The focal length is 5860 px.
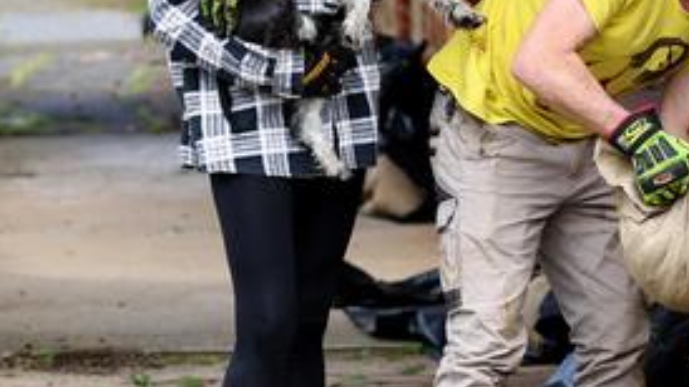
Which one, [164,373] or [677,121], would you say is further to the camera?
[164,373]

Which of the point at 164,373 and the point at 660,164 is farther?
the point at 164,373

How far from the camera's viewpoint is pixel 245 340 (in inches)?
524

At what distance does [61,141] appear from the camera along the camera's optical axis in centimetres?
3500

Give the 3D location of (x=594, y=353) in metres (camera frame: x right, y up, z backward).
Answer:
(0.58, -0.37, -13.63)

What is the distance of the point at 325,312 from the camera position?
44.8ft

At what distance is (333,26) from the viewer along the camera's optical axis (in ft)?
43.9

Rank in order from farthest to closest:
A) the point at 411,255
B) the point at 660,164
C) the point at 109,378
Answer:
the point at 411,255, the point at 109,378, the point at 660,164

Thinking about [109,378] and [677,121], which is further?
[109,378]

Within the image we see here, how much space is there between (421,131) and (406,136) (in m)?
0.14

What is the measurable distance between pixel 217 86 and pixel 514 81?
2.26 ft

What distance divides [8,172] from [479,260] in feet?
61.0

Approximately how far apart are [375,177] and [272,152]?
14919 millimetres

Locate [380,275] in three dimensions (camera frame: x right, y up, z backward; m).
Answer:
(0.15, -0.33, -23.81)

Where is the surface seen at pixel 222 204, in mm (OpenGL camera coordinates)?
(-277, -26, -13338)

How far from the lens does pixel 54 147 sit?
34354 mm

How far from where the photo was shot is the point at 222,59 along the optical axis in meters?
13.1

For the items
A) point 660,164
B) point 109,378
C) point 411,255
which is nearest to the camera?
point 660,164

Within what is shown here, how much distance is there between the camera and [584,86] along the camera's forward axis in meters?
12.5

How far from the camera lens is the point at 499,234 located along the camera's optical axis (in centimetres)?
1321

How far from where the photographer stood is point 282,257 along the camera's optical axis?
1322 cm

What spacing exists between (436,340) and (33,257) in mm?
5249

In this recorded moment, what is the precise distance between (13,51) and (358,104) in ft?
116
